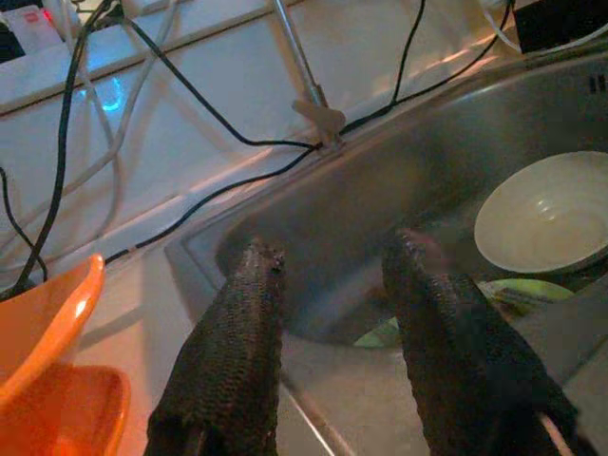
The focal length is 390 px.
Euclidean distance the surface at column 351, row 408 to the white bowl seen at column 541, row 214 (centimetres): 43
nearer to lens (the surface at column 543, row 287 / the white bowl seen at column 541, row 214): surface at column 543, row 287
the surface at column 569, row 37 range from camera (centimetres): 51
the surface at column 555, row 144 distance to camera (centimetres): 50
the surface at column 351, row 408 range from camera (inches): 5
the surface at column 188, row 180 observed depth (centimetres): 52
